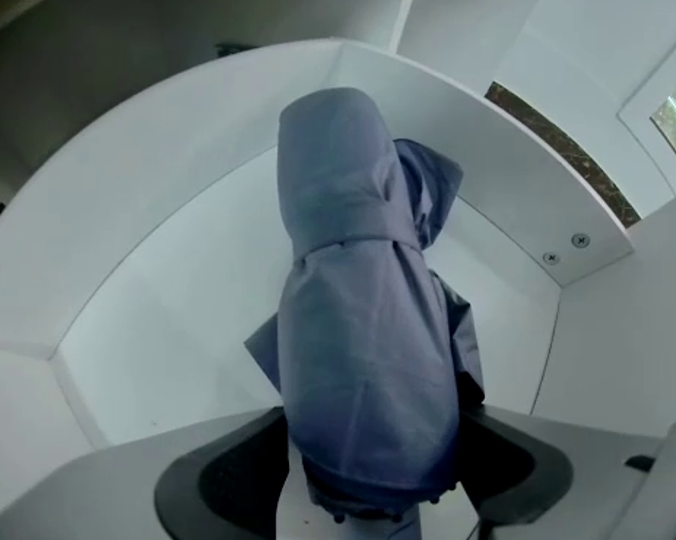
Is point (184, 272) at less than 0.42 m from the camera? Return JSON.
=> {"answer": true}
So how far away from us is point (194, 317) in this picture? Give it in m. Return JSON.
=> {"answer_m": 0.245}
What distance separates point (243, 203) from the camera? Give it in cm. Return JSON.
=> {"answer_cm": 33.3}
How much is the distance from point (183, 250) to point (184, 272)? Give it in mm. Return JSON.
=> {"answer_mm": 36}
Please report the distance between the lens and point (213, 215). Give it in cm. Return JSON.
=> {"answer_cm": 31.9}
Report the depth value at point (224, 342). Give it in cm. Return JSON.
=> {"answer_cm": 23.5}
